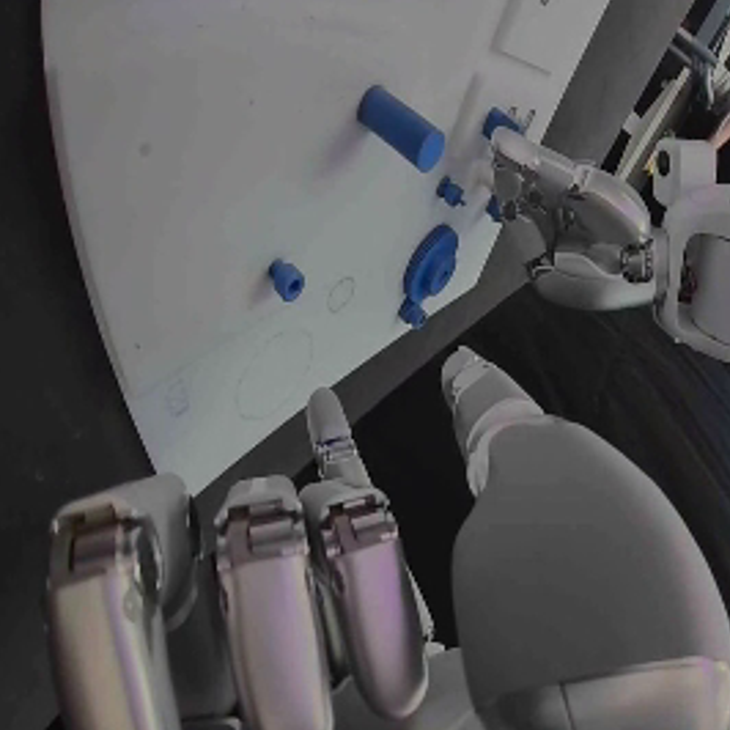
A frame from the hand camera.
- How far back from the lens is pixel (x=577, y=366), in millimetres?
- about 1043 mm
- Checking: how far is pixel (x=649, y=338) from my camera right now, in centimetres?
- about 132.9 cm
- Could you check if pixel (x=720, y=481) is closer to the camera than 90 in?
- yes
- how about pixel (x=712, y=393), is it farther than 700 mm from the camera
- yes
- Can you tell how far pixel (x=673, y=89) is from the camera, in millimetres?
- about 1088 mm
